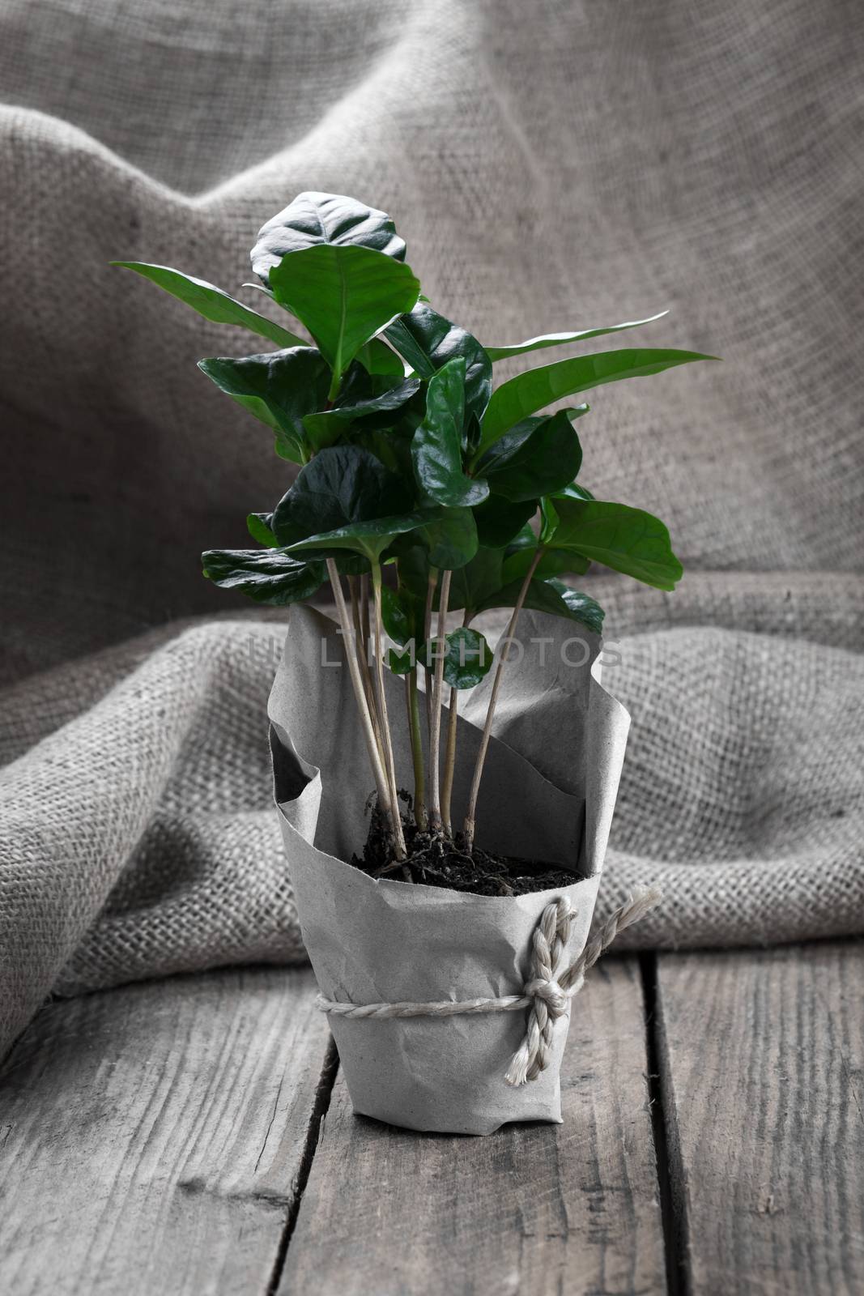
**Need to know how long the plant stem at pixel (491, 706) is before moving on.
A: 97 millimetres
B: 57 millimetres**
A

**i wonder if the paper wrapper is wider than 200 millimetres
A: No
B: Yes**
A

**Say which is physically larger, the paper wrapper or the potted seedling.
A: the potted seedling
B: the paper wrapper**
A

**How far is the paper wrapper from where the picture was taken?
A: 606 millimetres
B: 432 millimetres**
A

